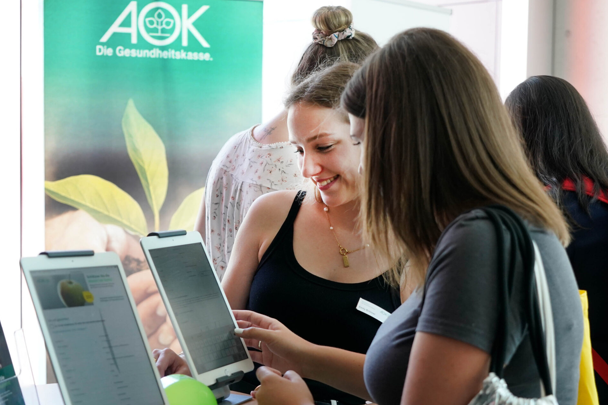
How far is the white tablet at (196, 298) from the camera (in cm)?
149.0
